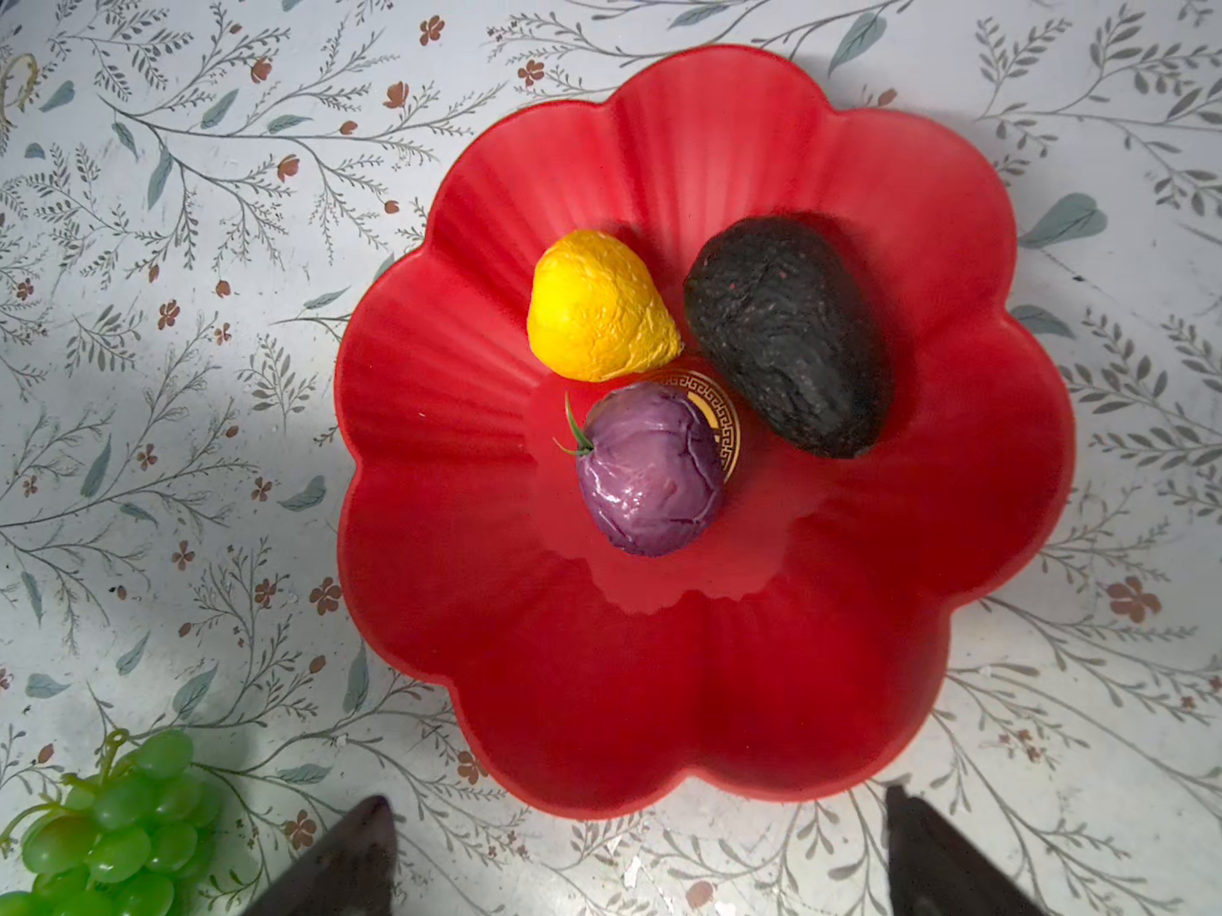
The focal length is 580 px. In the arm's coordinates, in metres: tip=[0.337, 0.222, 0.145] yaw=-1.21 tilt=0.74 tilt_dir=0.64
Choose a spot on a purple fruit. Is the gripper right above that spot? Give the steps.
Purple fruit: pixel (649, 452)
Where the gripper would land: (710, 744)
Offset right in the image: about -0.016 m
Offset up in the image: about 0.085 m
Image right, in the arm's axes = (cos(yaw), sin(yaw)) = (cos(-1.21), sin(-1.21)) = (0.353, -0.936)
Image up, in the arm's axes = (-sin(yaw), cos(yaw)) = (0.936, 0.353)
Move = offset right * image right + offset up * image up = -0.016 * (0.353, -0.936) + 0.085 * (0.936, 0.353) = (0.074, 0.045) m
New position = tip + move = (0.337, 0.222) + (0.074, 0.045) = (0.411, 0.267) m
Distance to move = sqrt(0.074^2 + 0.045^2) = 0.087 m
Lined up (within 0.02 m)? 0.087 >= 0.02, so no
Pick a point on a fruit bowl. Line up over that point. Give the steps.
Fruit bowl: pixel (739, 661)
Where the gripper would land: (710, 744)
Offset right in the image: about 0.008 m
Offset up in the image: about 0.022 m
Image right, in the arm's axes = (cos(yaw), sin(yaw)) = (cos(-1.21), sin(-1.21)) = (0.353, -0.936)
Image up, in the arm's axes = (-sin(yaw), cos(yaw)) = (0.936, 0.353)
Move = offset right * image right + offset up * image up = 0.008 * (0.353, -0.936) + 0.022 * (0.936, 0.353) = (0.023, 0.000) m
New position = tip + move = (0.337, 0.222) + (0.023, 0.000) = (0.360, 0.222) m
Distance to move = sqrt(0.023^2 + 0.000^2) = 0.023 m
Lined up before moving (within 0.02 m)? 0.023 >= 0.02, so no
